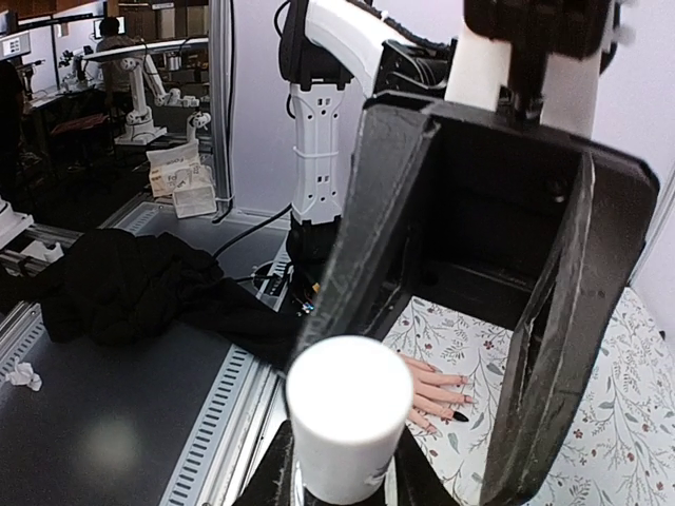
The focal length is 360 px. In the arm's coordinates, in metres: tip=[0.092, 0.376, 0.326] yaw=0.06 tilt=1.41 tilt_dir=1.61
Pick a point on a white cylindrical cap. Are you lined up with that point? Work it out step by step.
White cylindrical cap: at (333, 450)
Going straight down, the gripper lands at: (343, 434)
Gap right in the picture ≈ -0.005 m
Gap up in the picture ≈ -0.024 m
Picture right, in the arm's axes = (cos(yaw), sin(yaw)) = (cos(0.06), sin(0.06)) = (0.998, 0.060)
Picture up, in the arm's axes = (-sin(yaw), cos(yaw)) = (-0.060, 0.998)
Move = gap right * picture right + gap up * picture up = -0.005 * (0.998, 0.060) + (-0.024) * (-0.060, 0.998) = (-0.004, -0.024) m
Target = tip + move = (0.092, 0.376) + (-0.004, -0.024) = (0.088, 0.352) m
Length of the move = sqrt((-0.004)^2 + (-0.024)^2) = 0.024 m
Lined up (within 0.02 m)? 0.024 >= 0.02, so no
